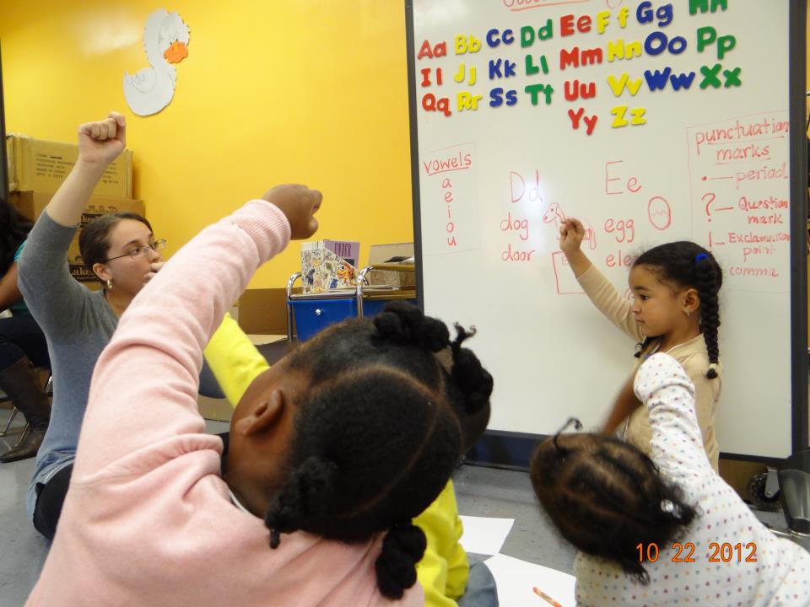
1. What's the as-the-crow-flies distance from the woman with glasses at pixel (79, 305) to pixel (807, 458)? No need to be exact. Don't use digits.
Six feet.
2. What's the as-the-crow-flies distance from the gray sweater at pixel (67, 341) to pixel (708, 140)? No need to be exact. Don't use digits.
Six feet.
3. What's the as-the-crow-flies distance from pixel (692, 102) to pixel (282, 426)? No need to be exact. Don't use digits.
Five feet.
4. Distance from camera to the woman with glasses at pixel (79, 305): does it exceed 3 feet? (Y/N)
Y.
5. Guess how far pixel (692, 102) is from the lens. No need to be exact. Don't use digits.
Seven feet.
